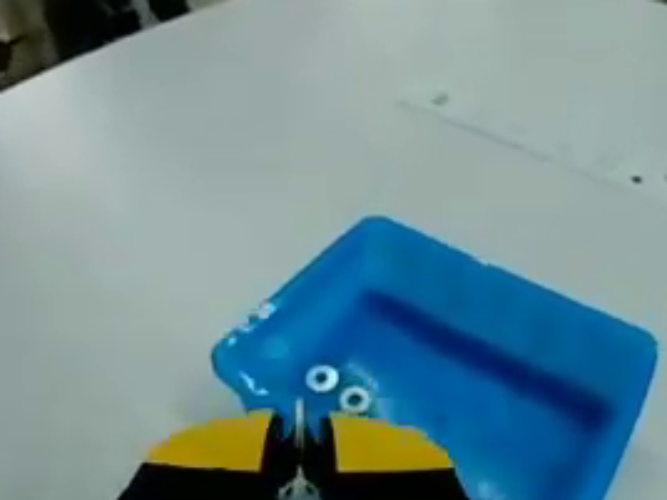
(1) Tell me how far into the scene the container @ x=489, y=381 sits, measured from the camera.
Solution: 260 mm.
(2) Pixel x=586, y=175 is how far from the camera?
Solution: Approximately 384 mm.
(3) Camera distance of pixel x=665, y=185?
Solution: 367 mm from the camera.
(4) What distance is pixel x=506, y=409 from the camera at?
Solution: Somewhere near 248 mm.
